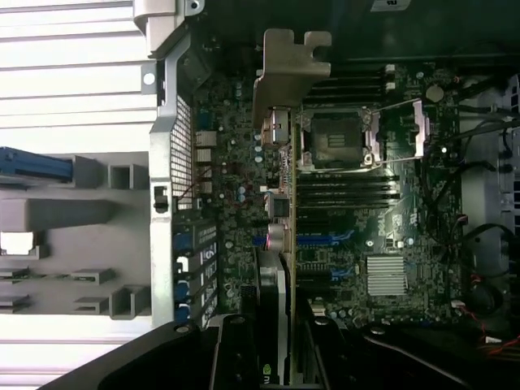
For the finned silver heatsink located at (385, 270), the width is 0.04 m.
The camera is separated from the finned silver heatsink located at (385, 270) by 0.37 m.
